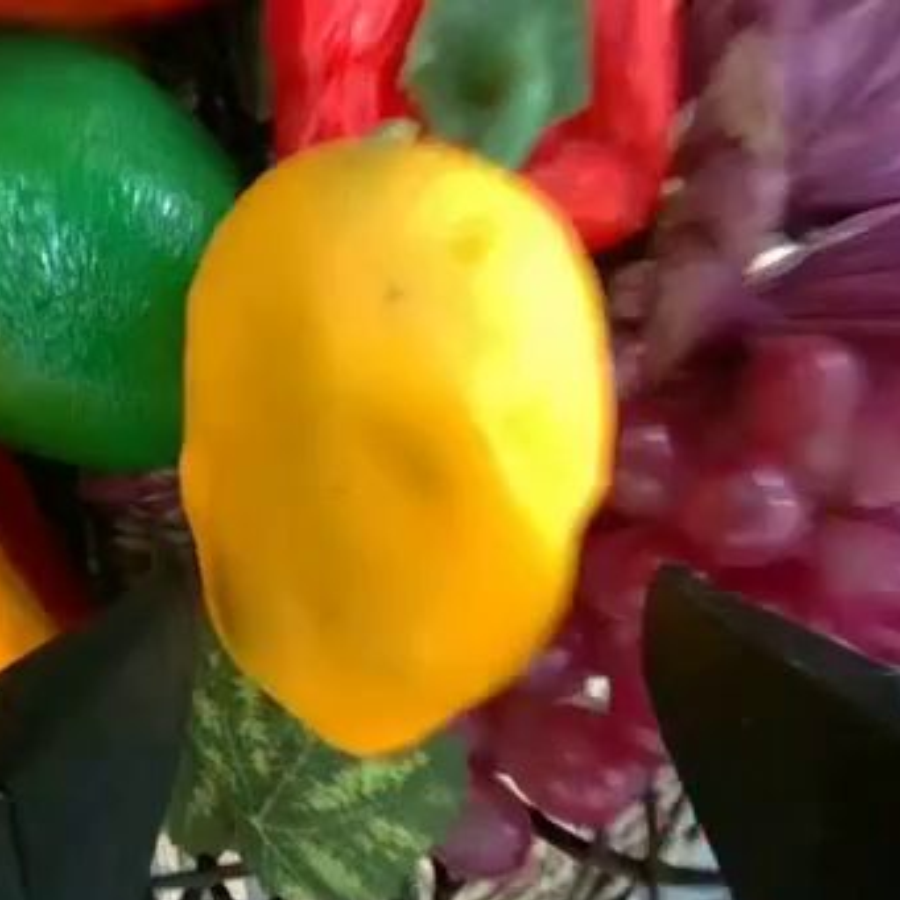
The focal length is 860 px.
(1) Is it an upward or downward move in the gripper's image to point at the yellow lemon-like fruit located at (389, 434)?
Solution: It has to go up to point at the yellow lemon-like fruit located at (389, 434).
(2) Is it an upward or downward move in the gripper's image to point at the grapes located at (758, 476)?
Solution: It has to go up to point at the grapes located at (758, 476).
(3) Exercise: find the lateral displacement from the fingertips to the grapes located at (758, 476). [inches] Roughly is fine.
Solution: Something like 2 inches right.
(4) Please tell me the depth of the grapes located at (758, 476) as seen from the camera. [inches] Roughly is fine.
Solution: The depth is 5 inches.
